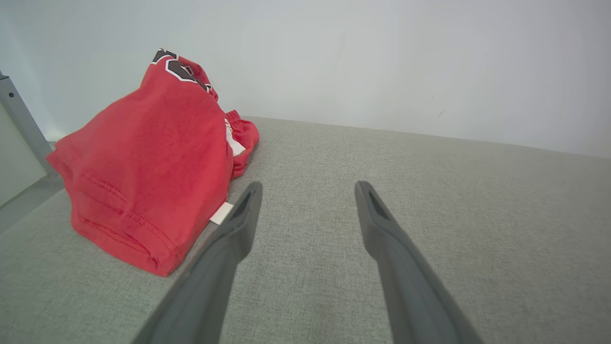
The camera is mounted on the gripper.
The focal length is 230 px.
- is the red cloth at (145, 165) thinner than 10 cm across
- No.
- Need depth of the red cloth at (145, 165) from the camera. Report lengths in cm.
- 21 cm.
